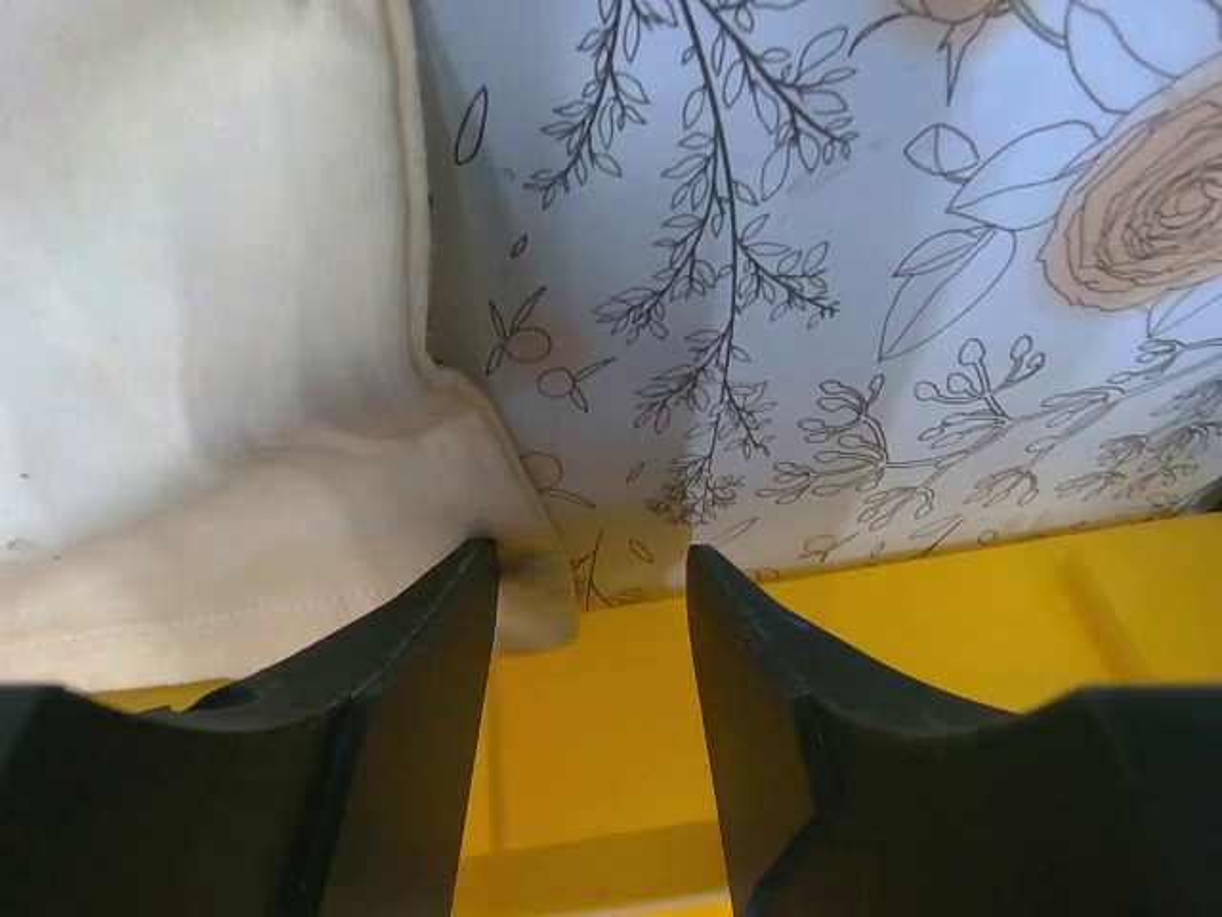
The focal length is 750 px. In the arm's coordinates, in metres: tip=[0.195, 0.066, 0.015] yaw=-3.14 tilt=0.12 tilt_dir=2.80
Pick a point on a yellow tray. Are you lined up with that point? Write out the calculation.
Yellow tray: pixel (592, 816)
Where the gripper would land: (587, 540)
Offset right in the picture ≈ -0.004 m
Offset up in the picture ≈ -0.018 m
Picture right, in the arm's axes = (cos(yaw), sin(yaw)) = (cos(-3.14), sin(-3.14)) = (-1.000, -0.002)
Picture up, in the arm's axes = (-sin(yaw), cos(yaw)) = (0.002, -1.000)
Move = offset right · picture right + offset up · picture up = -0.004 · (-1.000, -0.002) + (-0.018) · (0.002, -1.000) = (0.004, 0.018) m
Target = tip + move = (0.195, 0.066) + (0.004, 0.018) = (0.199, 0.084) m
Length of the move = √(0.004² + 0.018²) = 0.018 m
Lined up (within 0.02 m)? 0.018 < 0.02, so yes
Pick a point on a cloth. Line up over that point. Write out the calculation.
Cloth: pixel (239, 447)
Where the gripper would land: (587, 540)
Offset right in the picture ≈ -0.051 m
Offset up in the picture ≈ 0.047 m
Picture right, in the arm's axes = (cos(yaw), sin(yaw)) = (cos(-3.14), sin(-3.14)) = (-1.000, -0.002)
Picture up, in the arm's axes = (-sin(yaw), cos(yaw)) = (0.002, -1.000)
Move = offset right · picture right + offset up · picture up = -0.051 · (-1.000, -0.002) + 0.047 · (0.002, -1.000) = (0.051, -0.047) m
Target = tip + move = (0.195, 0.066) + (0.051, -0.047) = (0.246, 0.019) m
Length of the move = √(0.051² + (-0.047)²) = 0.069 m
Lined up before moving (within 0.02 m)? 0.069 ≥ 0.02, so no
